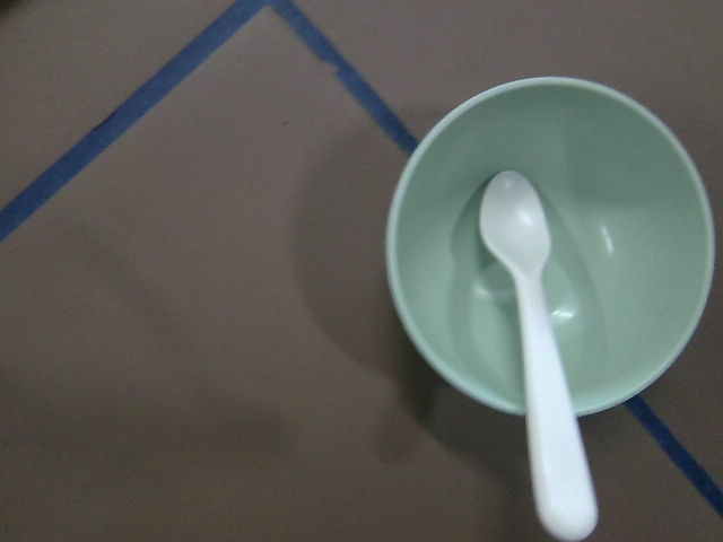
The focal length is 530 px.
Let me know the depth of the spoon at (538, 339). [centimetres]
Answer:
The camera is 21.8 centimetres from the spoon at (538, 339).
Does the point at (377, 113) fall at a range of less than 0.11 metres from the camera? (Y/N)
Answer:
N
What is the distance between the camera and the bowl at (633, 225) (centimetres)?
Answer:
The bowl at (633, 225) sits about 23.1 centimetres away.
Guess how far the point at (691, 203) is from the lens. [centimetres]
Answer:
I'd say 21.2 centimetres.
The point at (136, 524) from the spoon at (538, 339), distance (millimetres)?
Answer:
Approximately 198 millimetres.
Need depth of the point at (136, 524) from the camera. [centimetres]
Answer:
The depth is 23.9 centimetres.
